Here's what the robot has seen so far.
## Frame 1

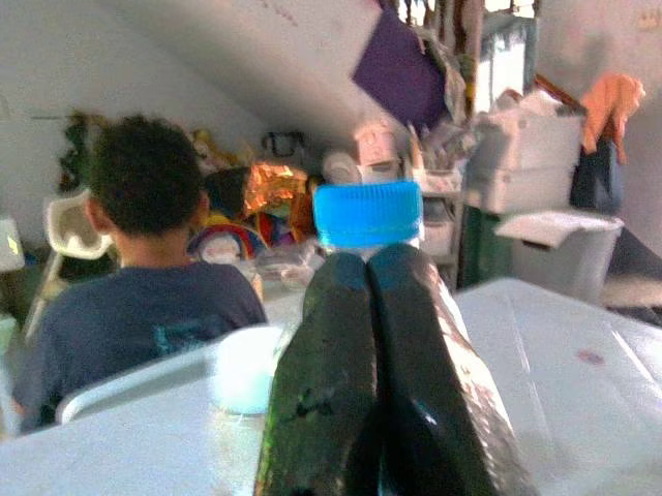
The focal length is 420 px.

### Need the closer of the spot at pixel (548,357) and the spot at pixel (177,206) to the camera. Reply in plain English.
The spot at pixel (548,357) is the nearer one.

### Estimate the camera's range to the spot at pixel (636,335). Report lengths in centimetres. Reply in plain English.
45.1 centimetres or so.

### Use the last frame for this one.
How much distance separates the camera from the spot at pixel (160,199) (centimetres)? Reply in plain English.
The spot at pixel (160,199) sits about 65.6 centimetres away.

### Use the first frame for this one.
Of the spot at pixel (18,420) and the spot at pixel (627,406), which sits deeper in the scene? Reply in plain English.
The spot at pixel (18,420).

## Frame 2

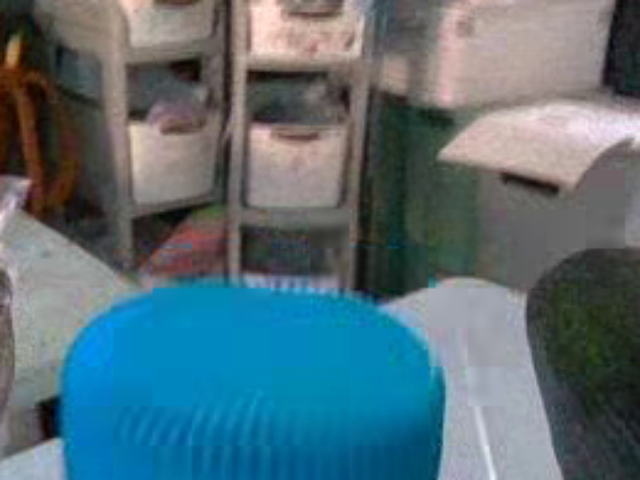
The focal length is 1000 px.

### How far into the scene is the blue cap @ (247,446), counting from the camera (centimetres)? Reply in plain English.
Maybe 6.9 centimetres.

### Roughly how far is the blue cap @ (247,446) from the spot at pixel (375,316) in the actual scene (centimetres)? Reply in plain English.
Close to 1.9 centimetres.

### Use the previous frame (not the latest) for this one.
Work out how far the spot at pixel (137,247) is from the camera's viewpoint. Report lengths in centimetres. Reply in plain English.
66.2 centimetres, roughly.

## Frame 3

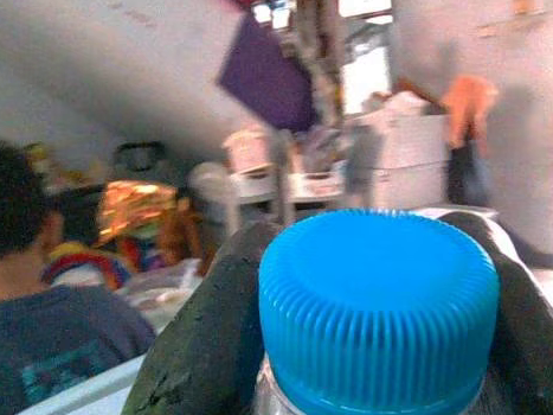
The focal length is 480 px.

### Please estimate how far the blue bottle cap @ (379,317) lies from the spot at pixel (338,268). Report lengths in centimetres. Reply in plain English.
Roughly 0.8 centimetres.

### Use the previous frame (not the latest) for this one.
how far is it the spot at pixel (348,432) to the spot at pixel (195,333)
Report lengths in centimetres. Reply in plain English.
Estimated: 1.7 centimetres.

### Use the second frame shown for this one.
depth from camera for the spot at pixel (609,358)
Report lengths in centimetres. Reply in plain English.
Approximately 8.4 centimetres.

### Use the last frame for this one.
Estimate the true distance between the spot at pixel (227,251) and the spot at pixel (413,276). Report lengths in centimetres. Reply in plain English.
The distance is about 2.9 centimetres.

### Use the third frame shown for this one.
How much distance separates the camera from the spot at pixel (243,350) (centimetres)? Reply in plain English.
The depth is 6.1 centimetres.

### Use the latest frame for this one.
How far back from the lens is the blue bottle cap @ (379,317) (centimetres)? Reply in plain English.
Approximately 5.6 centimetres.

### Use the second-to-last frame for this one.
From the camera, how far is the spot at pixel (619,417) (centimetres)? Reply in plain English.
Roughly 8.2 centimetres.

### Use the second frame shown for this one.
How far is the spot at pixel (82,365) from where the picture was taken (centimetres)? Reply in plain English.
Its depth is about 7.5 centimetres.

